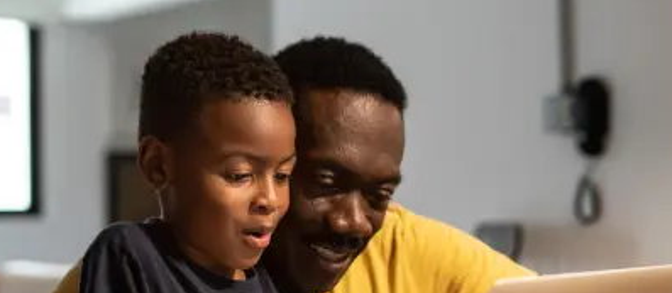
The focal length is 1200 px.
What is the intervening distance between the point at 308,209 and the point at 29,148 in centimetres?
723

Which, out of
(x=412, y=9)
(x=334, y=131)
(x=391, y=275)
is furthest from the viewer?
(x=412, y=9)

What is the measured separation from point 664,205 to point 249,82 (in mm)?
2265

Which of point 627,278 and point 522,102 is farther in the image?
point 522,102

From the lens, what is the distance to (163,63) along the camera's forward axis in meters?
1.13

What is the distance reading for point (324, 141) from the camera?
48.6 inches

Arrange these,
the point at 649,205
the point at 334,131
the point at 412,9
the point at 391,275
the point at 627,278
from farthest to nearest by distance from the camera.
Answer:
the point at 412,9
the point at 649,205
the point at 391,275
the point at 334,131
the point at 627,278

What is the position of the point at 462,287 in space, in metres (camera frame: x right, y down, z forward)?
(0.17, 0.19, 1.65)

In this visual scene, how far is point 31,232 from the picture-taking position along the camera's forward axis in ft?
26.6

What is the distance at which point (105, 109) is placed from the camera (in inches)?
329

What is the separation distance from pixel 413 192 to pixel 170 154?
2.79 meters

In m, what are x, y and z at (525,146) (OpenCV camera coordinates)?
(0.55, 0.00, 3.49)

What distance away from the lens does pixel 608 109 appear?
10.7ft

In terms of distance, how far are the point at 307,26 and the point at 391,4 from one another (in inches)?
17.5

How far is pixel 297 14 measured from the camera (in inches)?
168

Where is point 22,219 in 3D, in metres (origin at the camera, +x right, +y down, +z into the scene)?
(-2.04, 0.48, 8.08)

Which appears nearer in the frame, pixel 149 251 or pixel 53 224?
pixel 149 251

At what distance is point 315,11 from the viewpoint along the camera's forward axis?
419 cm

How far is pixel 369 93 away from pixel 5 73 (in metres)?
7.13

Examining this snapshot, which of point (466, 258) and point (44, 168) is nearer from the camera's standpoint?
point (466, 258)

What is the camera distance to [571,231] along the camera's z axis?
11.1 feet

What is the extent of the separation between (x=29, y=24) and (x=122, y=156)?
105 cm

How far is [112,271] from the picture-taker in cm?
105
